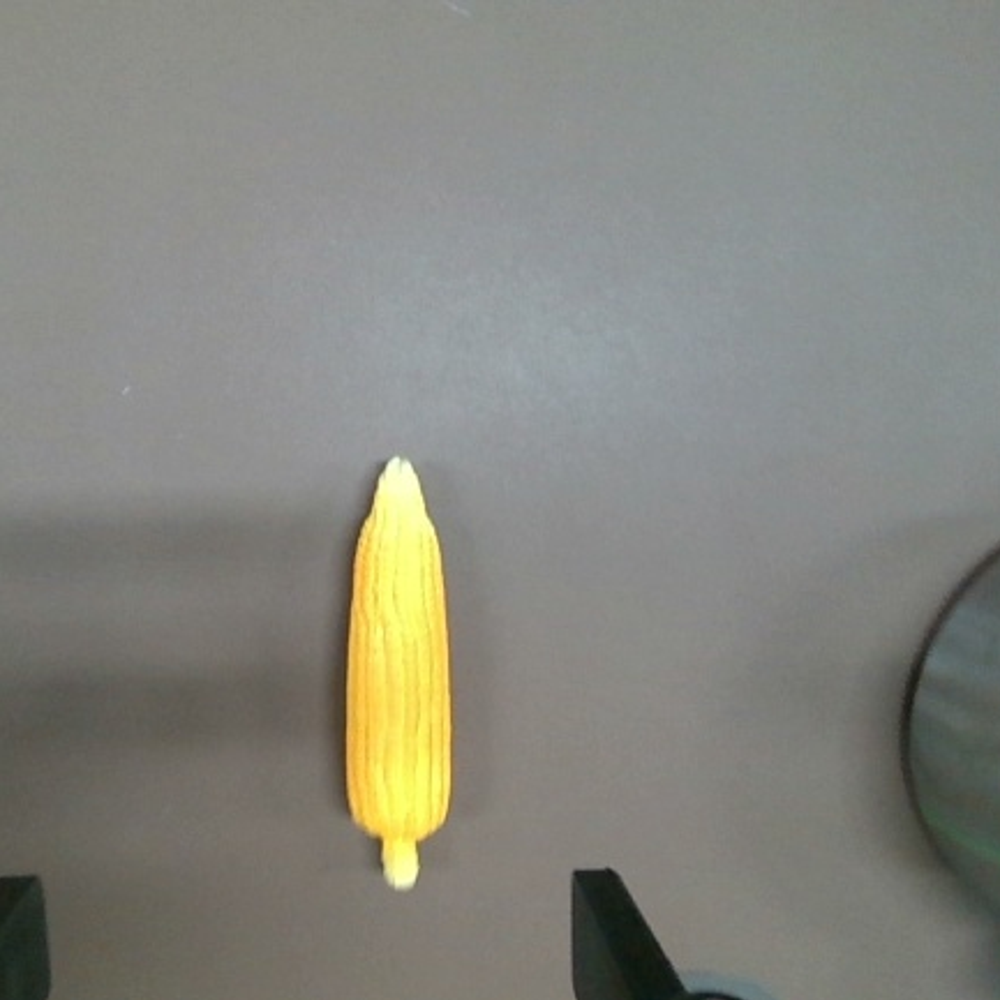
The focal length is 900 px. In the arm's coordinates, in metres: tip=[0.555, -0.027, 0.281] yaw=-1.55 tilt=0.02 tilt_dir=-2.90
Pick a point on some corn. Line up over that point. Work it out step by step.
Corn: at (398, 698)
Spot straight below the gripper: (340, 601)
Gap right in the image: about 0.027 m
Gap up in the image: about -0.038 m
Image right, in the arm's axes = (cos(yaw), sin(yaw)) = (cos(-1.55), sin(-1.55)) = (0.021, -1.000)
Image up, in the arm's axes = (-sin(yaw), cos(yaw)) = (1.000, 0.021)
Move = gap right * image right + gap up * image up = 0.027 * (0.021, -1.000) + (-0.038) * (1.000, 0.021) = (-0.037, -0.028) m
New position = tip + move = (0.555, -0.027) + (-0.037, -0.028) = (0.518, -0.055) m
Distance to move = sqrt((-0.037)^2 + (-0.028)^2) = 0.046 m
Lined up before moving (within 0.02 m)? 0.046 >= 0.02, so no
